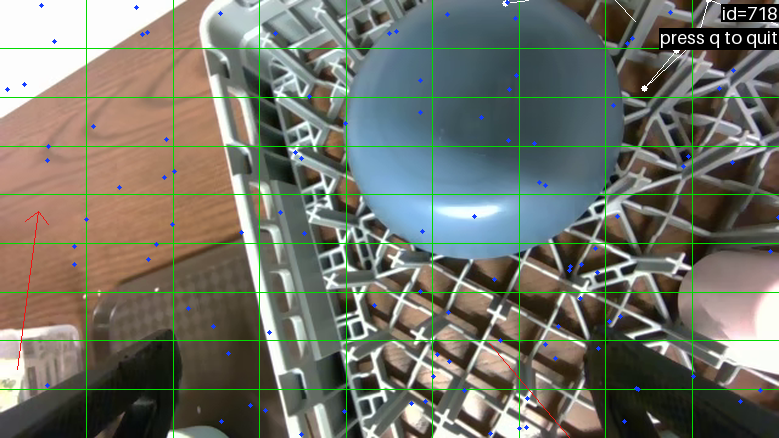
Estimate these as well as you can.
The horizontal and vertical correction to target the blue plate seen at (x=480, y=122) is 5.7 cm right and 2.3 cm up.
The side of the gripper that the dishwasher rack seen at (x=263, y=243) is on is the left.
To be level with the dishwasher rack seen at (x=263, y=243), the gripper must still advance 21.5 cm.
